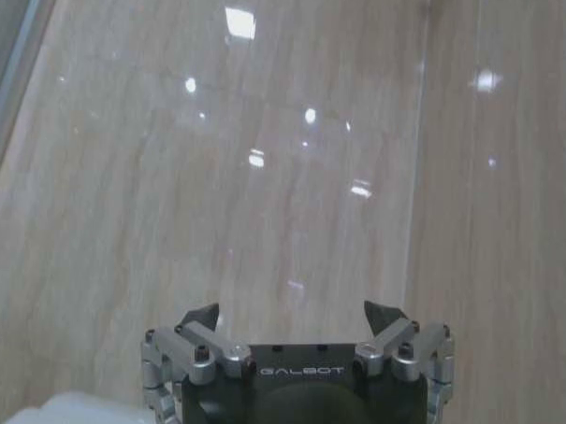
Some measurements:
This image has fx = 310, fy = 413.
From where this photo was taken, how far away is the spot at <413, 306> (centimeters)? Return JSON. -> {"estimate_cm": 67.4}
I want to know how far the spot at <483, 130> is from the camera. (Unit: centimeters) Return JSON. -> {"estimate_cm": 53.2}
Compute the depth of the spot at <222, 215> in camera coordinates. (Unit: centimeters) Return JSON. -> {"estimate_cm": 76.7}
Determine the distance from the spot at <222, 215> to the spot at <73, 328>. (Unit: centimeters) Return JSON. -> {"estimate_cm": 40.2}
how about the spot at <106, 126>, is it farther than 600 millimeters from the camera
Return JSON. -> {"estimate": true}
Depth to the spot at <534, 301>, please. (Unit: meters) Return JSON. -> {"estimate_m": 0.364}
